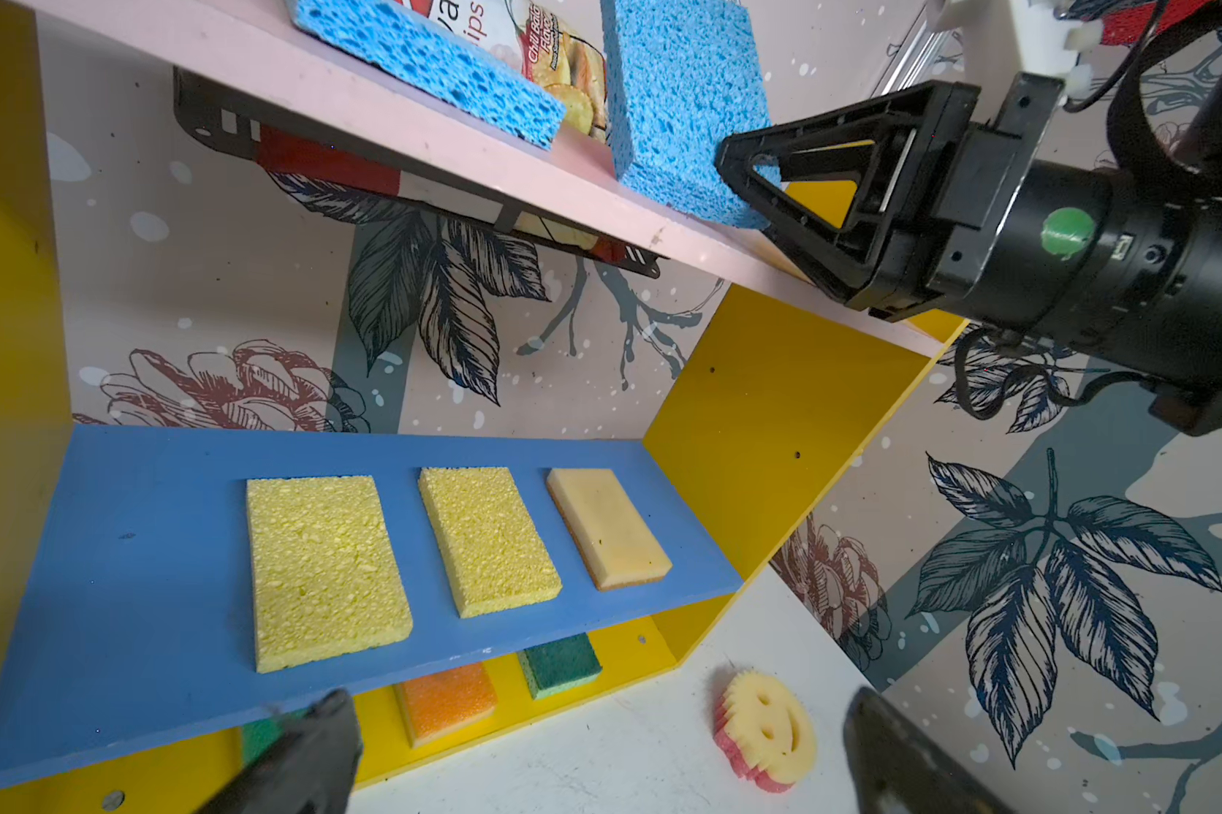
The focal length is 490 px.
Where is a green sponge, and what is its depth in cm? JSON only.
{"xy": [559, 665], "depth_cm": 46.2}
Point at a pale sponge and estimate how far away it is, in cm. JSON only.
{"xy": [330, 595], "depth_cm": 28.2}
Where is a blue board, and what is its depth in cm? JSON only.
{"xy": [130, 674], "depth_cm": 22.8}
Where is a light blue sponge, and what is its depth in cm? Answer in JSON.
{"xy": [685, 89], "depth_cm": 21.5}
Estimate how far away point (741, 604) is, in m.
0.697
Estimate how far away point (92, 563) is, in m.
0.256
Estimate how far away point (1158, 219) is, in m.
0.166
